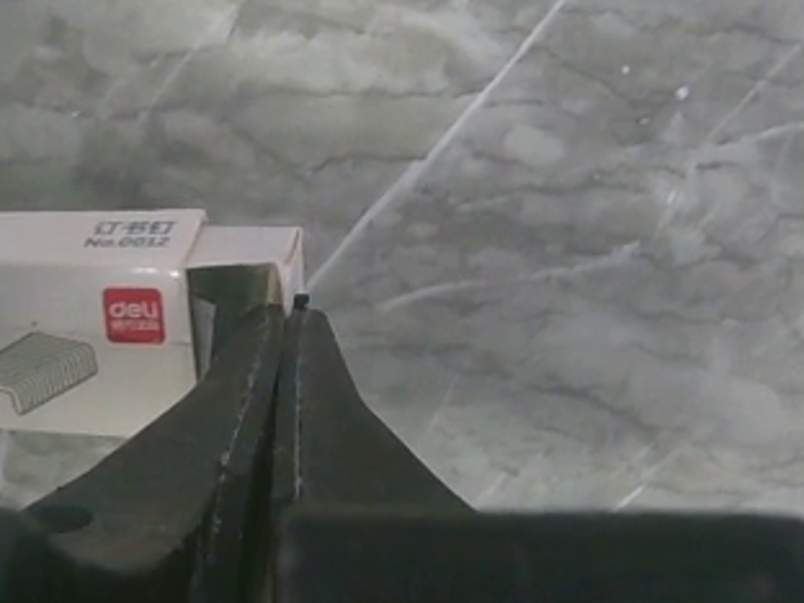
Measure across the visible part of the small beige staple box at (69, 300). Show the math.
Physical size ≈ 3.3 cm
Endpoints: (69, 216), (71, 432)
Apparent size = √((71 − 69)² + (432 − 216)²) = 216 px
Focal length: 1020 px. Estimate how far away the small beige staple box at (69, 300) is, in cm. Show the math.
Depth = focal length × physical size ÷ apparent size = 1020 × 3.3 ÷ 216 = 15.6 cm
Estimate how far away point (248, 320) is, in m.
0.135
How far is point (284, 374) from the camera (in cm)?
11.5
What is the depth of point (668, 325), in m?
0.181
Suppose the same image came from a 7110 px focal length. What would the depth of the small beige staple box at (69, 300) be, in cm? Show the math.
Depth = focal length × physical size ÷ apparent size = 7110 × 3.3 ÷ 216 = 108.6 cm
